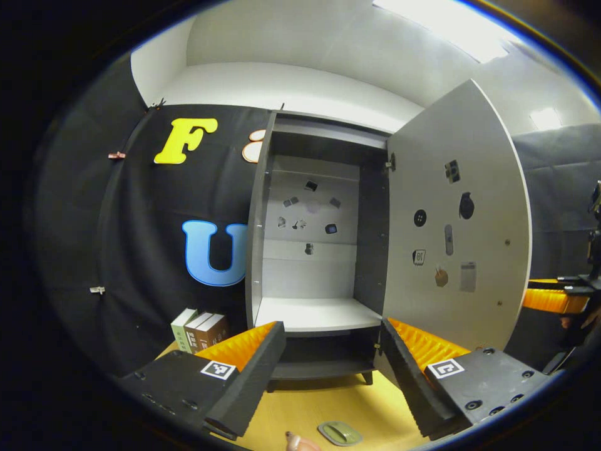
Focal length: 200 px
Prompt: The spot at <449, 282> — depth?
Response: That's 26.5 cm.

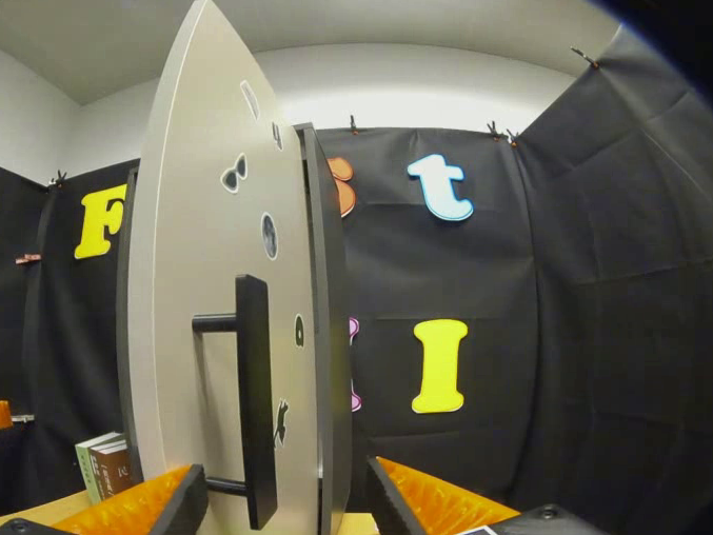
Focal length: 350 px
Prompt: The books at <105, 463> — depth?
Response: That's 46.2 cm.

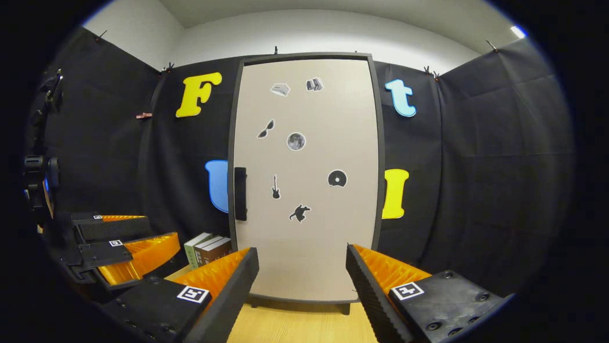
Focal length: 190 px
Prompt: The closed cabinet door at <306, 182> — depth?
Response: That's 43.5 cm.

